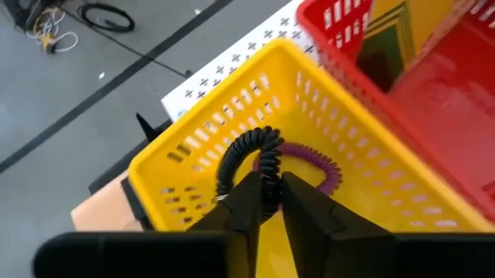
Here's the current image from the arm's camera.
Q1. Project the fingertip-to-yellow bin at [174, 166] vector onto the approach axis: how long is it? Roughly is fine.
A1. about 4 cm

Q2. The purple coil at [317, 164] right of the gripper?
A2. yes

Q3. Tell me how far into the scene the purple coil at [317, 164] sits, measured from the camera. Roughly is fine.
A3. about 16 cm

